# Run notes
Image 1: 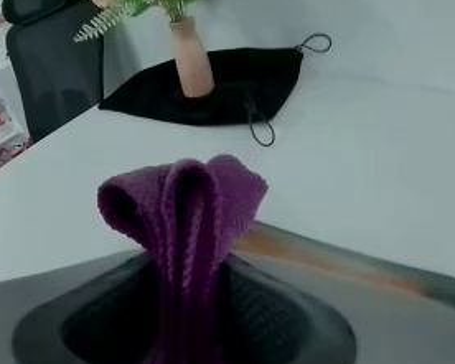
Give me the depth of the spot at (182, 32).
about 32.3 cm
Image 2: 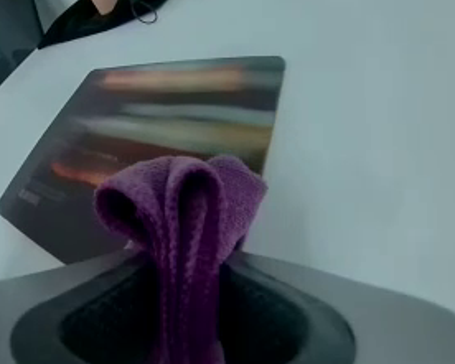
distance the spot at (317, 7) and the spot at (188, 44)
about 14.4 cm
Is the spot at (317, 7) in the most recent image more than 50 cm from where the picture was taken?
no
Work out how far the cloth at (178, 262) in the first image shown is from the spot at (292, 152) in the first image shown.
about 21.1 cm
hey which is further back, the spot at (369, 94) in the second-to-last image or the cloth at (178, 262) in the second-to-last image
the spot at (369, 94) in the second-to-last image
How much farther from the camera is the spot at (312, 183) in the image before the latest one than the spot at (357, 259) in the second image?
11.9 cm
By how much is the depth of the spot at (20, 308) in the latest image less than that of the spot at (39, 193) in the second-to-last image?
22.6 cm
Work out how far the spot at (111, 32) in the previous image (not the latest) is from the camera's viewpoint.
about 57.8 cm
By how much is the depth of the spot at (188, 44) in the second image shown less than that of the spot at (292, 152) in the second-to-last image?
3.8 cm
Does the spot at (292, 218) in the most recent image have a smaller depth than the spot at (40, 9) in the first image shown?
yes
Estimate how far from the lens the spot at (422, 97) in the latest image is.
about 14.4 cm
